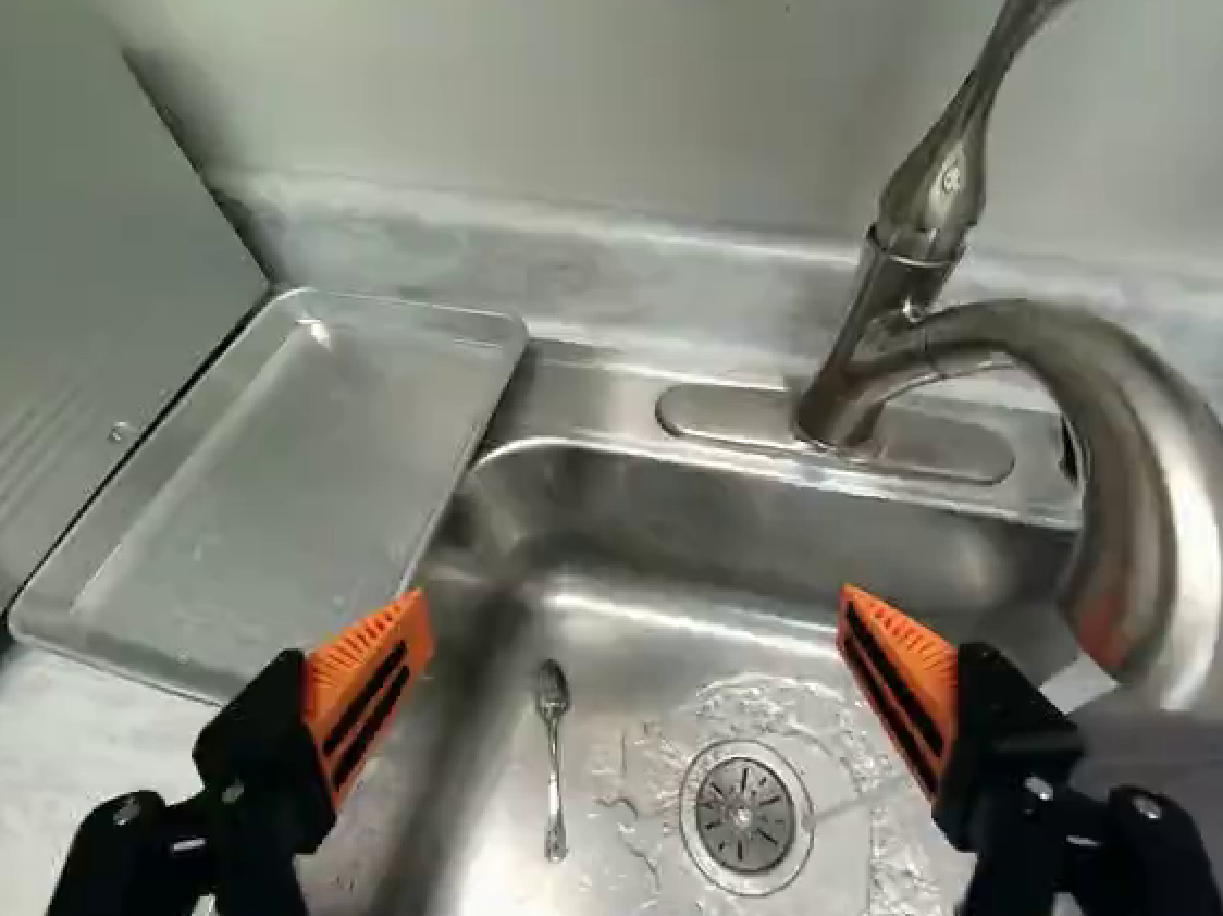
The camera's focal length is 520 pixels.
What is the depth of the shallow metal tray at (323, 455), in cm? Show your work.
Real size ≈ 32.9 cm
Edges: (134, 678), (449, 307)
Size in pixels = √((449 - 134)² + (678 - 307)²) = 487 px
Distance from the camera = focal length × real size / size in pixels = 520 × 32.9 / 487 = 35.1 cm
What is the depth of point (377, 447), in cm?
39.3
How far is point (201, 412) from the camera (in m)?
0.394
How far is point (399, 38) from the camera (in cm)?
33.0
